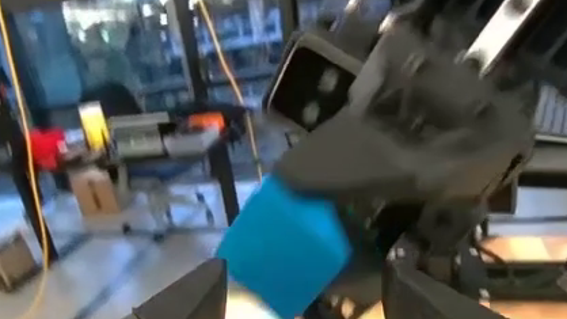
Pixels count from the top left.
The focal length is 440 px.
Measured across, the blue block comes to 30 millimeters.
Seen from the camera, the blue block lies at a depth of 115 millimeters.
